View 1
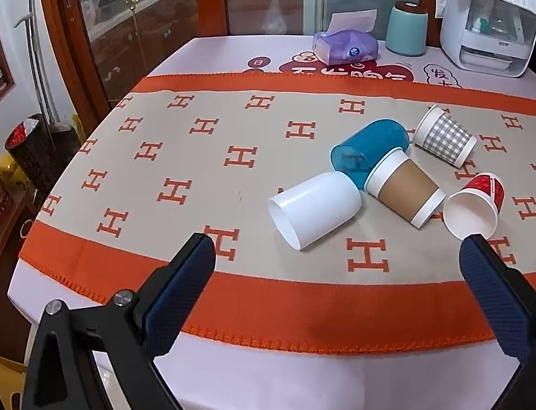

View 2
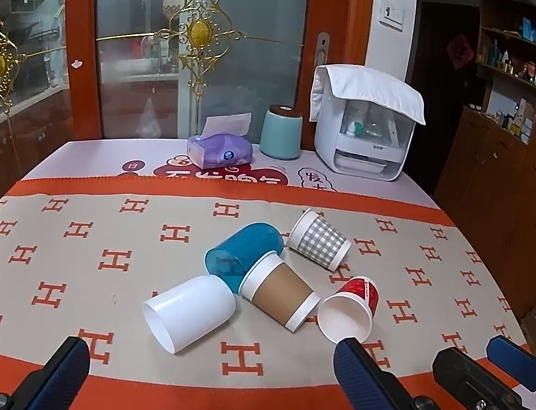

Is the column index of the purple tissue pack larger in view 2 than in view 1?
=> no
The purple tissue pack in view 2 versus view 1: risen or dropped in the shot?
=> dropped
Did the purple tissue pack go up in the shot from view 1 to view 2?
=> no
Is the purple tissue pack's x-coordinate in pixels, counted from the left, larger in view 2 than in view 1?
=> no
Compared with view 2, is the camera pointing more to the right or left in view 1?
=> left
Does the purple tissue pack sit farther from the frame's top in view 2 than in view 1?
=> yes
